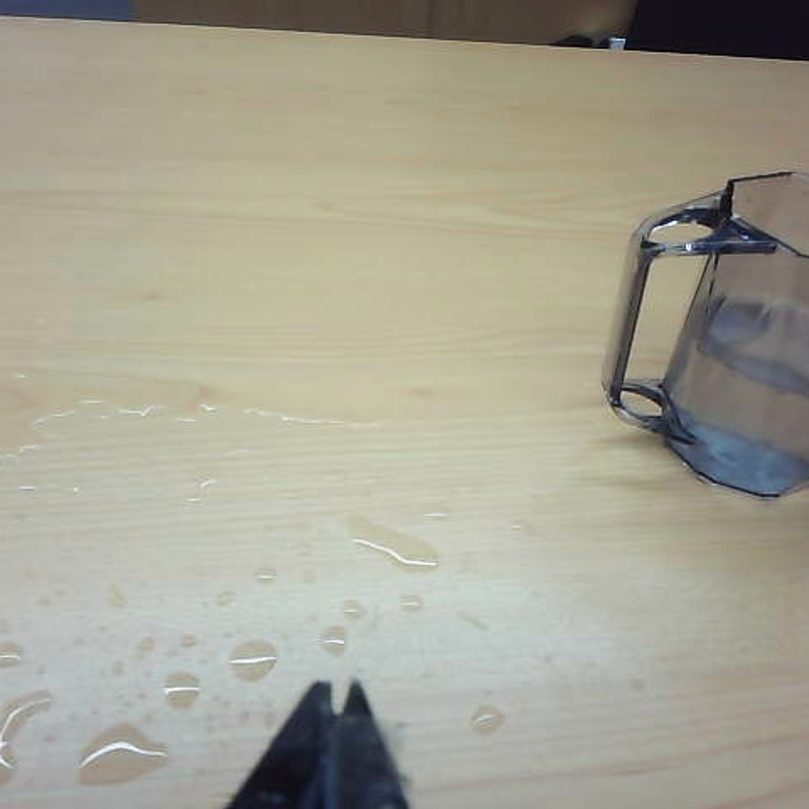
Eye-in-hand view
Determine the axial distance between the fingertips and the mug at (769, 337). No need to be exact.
17 cm
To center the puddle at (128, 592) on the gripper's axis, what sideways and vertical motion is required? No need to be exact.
8 cm left, 9 cm down
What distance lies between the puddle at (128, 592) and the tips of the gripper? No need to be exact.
17 cm
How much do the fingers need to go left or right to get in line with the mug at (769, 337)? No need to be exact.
13 cm right
